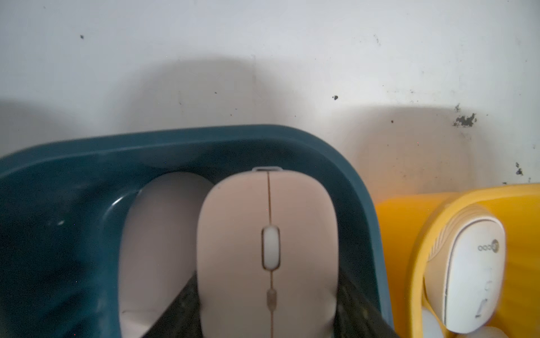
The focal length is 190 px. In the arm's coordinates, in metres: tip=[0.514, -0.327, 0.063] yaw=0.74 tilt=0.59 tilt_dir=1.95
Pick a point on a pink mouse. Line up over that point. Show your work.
Pink mouse: pixel (267, 248)
Spot straight below the gripper: (268, 272)
Offset right in the picture ≈ -0.007 m
Offset up in the picture ≈ 0.020 m
Picture right, in the arm's axes = (cos(yaw), sin(yaw)) = (cos(0.74), sin(0.74)) = (0.738, 0.674)
Picture up, in the arm's axes = (-sin(yaw), cos(yaw)) = (-0.674, 0.738)
Move = offset right × picture right + offset up × picture up = -0.007 × (0.738, 0.674) + 0.020 × (-0.674, 0.738) = (-0.019, 0.010) m
Target = tip + move = (0.514, -0.327) + (-0.019, 0.010) = (0.495, -0.317) m
Length of the move = √((-0.019)² + 0.010²) = 0.021 m
Lined up already (within 0.02 m)? 0.021 ≥ 0.02, so no
